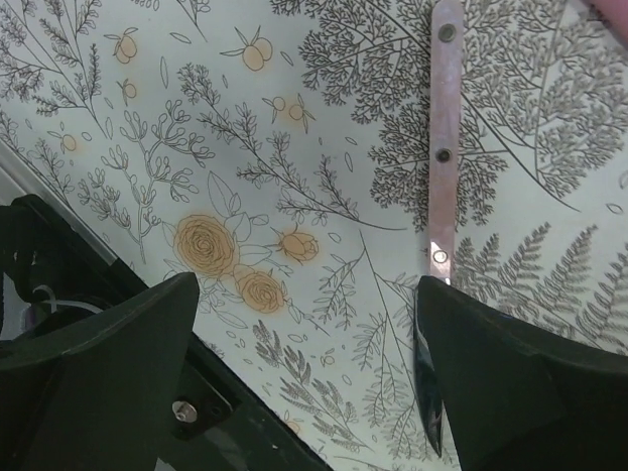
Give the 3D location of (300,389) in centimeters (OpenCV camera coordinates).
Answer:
(-0.8, 9.6, 24.6)

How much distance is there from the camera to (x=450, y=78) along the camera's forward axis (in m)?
0.156

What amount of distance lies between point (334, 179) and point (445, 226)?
0.055m

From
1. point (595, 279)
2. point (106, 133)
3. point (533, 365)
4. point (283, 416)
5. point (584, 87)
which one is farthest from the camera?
point (283, 416)

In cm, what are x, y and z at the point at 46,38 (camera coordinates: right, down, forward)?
(-13.8, -10.1, 20.0)

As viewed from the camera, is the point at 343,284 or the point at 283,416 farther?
the point at 283,416

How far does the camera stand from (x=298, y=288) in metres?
0.217

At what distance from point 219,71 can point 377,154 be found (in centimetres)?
8.3

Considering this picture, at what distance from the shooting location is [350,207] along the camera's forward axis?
0.628 feet

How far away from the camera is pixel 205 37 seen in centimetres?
17.9

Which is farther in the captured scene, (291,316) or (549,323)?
(291,316)

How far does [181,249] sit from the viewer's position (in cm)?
22.9

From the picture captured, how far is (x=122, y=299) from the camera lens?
0.258m

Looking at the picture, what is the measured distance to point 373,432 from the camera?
0.799ft

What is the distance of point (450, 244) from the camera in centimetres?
17.9

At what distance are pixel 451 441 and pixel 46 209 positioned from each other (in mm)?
285

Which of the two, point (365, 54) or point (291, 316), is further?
point (291, 316)

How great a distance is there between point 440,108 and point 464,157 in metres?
0.025

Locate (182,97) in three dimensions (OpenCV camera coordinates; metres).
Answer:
(-0.064, -0.068, 0.193)

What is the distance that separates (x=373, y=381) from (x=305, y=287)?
0.069 metres

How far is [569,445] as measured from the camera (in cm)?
6.3

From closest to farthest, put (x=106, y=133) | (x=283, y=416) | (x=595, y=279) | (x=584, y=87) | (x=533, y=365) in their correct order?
(x=533, y=365) → (x=584, y=87) → (x=595, y=279) → (x=106, y=133) → (x=283, y=416)

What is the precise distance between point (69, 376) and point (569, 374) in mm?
85
